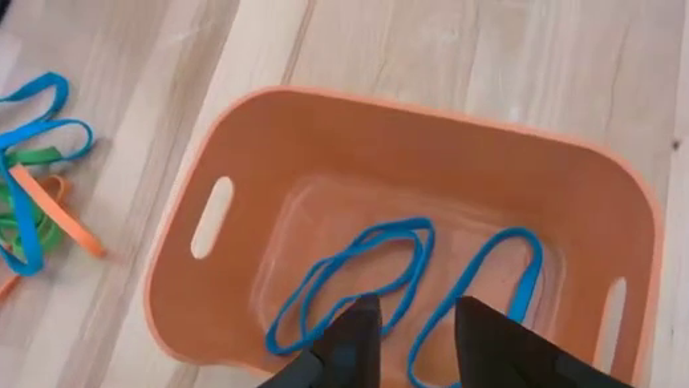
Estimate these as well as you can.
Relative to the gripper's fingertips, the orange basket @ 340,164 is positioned 3 cm left, 2 cm up and 10 cm forward.
